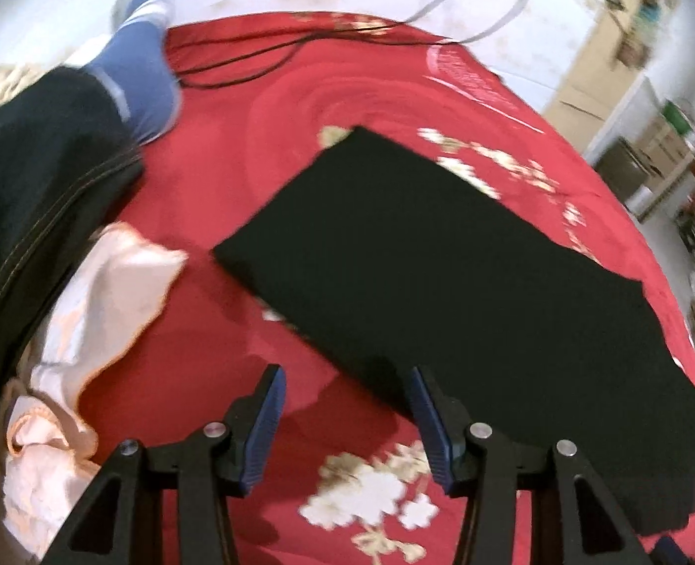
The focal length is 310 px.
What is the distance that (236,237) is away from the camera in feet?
0.541

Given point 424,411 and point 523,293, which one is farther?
point 523,293

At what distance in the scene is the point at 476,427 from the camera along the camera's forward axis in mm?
75

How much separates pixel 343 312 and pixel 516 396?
11.2 cm

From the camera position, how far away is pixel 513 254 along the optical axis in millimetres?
195

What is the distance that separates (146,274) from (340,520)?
0.521 ft

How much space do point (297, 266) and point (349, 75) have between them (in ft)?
0.801

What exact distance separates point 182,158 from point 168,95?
72 millimetres

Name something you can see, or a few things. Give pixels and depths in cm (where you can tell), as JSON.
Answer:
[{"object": "cream cloth", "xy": [93, 327], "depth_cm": 11.8}, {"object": "blue sock", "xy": [137, 65]}]

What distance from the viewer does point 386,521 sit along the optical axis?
0.362 feet

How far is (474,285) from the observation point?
0.579 ft

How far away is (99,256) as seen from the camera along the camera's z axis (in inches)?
5.43

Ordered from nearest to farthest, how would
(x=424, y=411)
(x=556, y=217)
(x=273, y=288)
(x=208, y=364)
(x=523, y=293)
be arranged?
(x=424, y=411) < (x=208, y=364) < (x=273, y=288) < (x=523, y=293) < (x=556, y=217)

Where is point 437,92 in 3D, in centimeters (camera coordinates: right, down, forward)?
(10.8, -22.9, 30.3)

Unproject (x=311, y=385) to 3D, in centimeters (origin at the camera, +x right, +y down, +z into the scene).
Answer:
(-1.7, 4.8, 13.7)

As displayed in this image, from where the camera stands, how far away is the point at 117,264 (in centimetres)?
13.8

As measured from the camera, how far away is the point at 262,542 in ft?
0.311

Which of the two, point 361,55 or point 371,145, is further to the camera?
point 361,55
